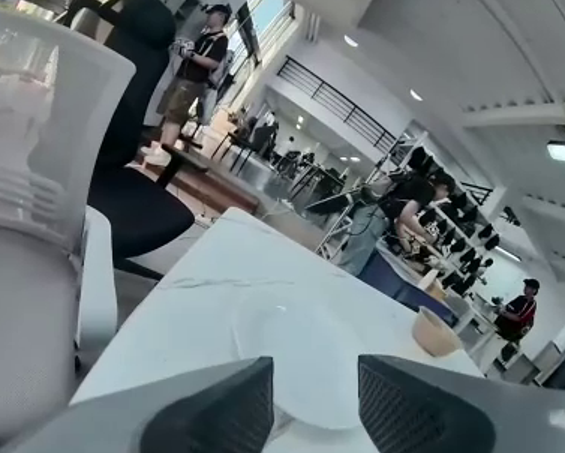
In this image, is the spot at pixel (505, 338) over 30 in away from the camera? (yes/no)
Yes.
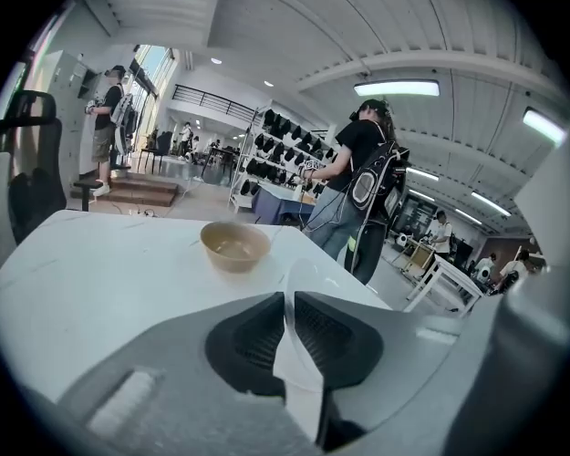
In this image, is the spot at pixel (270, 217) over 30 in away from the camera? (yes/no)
Yes.
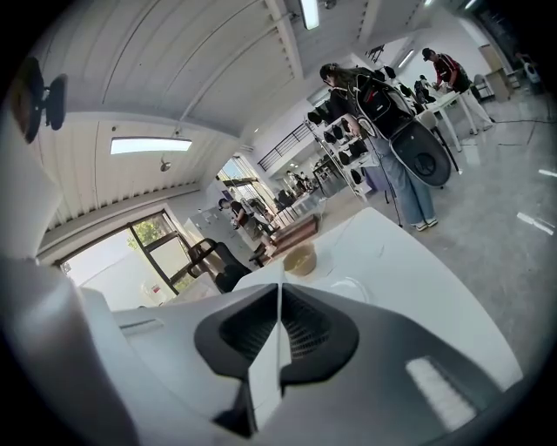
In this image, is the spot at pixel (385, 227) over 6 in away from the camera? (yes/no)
Yes.
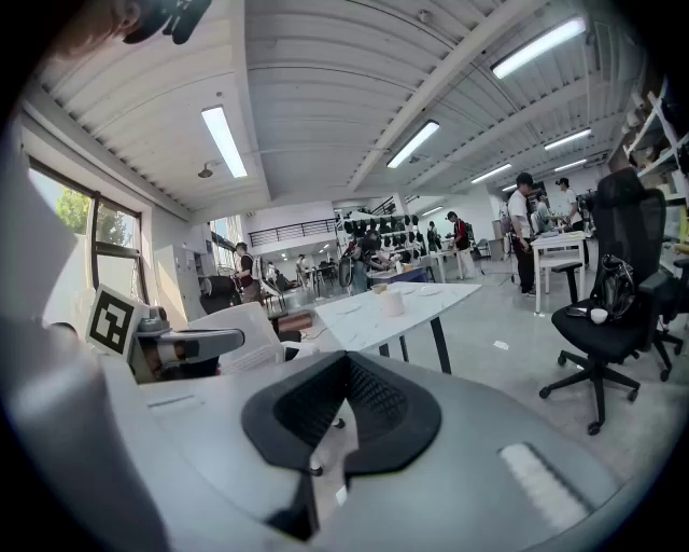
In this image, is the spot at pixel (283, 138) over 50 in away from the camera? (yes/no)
Yes.
